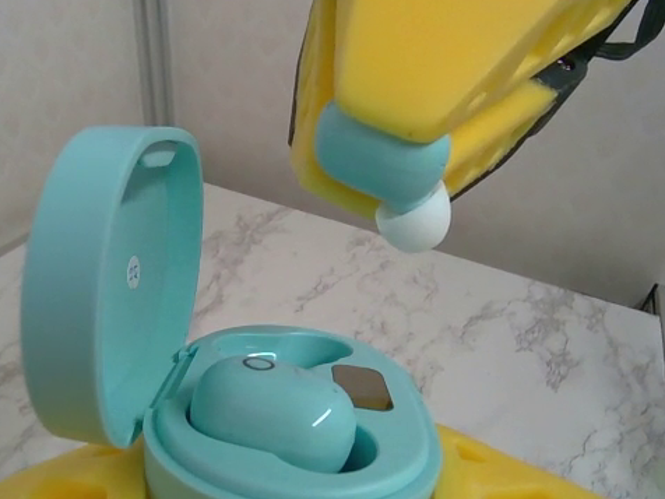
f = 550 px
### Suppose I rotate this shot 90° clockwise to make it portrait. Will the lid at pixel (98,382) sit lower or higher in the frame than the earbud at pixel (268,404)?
higher

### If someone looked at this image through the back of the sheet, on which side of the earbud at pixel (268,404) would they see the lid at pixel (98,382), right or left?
right

